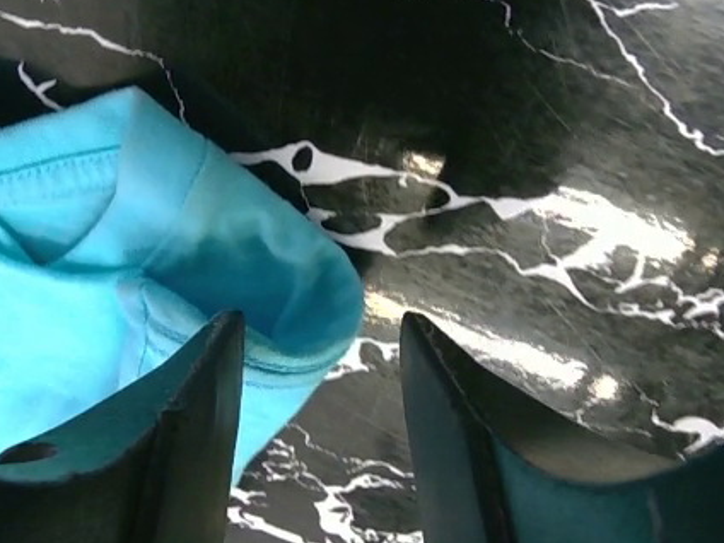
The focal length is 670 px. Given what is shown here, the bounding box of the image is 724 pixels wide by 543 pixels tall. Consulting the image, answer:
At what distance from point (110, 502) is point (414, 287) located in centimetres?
11.6

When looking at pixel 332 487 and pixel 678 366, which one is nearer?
pixel 678 366

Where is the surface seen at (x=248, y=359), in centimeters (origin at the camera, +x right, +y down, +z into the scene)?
(-2.7, 2.1, 15.8)

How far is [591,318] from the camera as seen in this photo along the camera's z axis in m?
0.17

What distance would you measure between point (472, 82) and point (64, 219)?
0.362ft

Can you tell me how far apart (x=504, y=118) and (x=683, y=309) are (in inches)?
2.52

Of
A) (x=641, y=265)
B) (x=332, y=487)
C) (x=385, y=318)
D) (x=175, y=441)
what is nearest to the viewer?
(x=175, y=441)

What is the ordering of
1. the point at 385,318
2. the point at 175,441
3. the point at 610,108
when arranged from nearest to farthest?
the point at 175,441, the point at 610,108, the point at 385,318

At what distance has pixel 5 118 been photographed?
6.35 inches

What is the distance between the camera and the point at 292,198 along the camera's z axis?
16.0cm

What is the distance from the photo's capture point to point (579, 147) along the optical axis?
13.9 centimetres

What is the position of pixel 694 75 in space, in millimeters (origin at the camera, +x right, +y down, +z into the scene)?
(62, -37, 126)

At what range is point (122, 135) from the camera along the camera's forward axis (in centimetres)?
15.0

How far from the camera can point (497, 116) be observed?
0.451 feet

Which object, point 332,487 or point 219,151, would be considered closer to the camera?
point 219,151

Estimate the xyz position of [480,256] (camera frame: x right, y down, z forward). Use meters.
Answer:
(0.028, -0.004, 0.160)

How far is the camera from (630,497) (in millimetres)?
45

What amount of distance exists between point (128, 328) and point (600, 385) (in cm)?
12.5

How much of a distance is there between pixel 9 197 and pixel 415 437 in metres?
0.12

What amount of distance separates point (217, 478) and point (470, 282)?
78 millimetres

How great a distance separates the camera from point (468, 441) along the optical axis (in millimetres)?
84

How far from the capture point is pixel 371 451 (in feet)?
0.70

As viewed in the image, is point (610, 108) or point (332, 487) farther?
point (332, 487)
